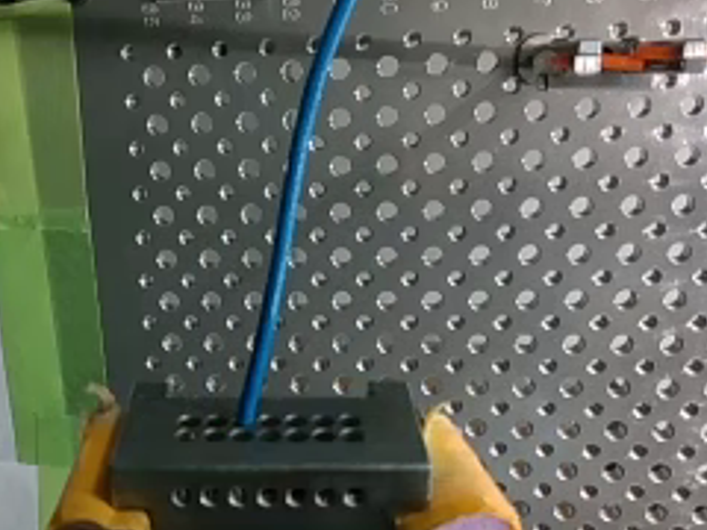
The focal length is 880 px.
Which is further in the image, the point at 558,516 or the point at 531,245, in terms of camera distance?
the point at 558,516

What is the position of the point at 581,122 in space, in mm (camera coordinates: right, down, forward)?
(92, -58, 381)

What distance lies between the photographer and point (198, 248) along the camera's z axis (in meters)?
0.397

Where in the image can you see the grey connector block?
(272, 437)

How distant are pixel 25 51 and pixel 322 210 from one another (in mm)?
147

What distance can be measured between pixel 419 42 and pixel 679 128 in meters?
0.110

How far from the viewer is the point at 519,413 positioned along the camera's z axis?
0.409 meters

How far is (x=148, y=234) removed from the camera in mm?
396

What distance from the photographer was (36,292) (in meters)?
0.404

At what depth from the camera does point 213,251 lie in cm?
39.7

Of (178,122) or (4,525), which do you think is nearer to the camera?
(178,122)

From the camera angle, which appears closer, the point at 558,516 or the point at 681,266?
the point at 681,266

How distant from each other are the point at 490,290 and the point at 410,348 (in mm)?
43

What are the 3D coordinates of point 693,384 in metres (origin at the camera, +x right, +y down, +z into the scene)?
(0.147, 0.053, 0.404)

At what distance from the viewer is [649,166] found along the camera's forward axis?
0.384 meters

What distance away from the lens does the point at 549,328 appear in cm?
40.0

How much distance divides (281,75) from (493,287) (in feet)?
0.425

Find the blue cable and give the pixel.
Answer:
[287, 228]

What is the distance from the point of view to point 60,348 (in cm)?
40.9
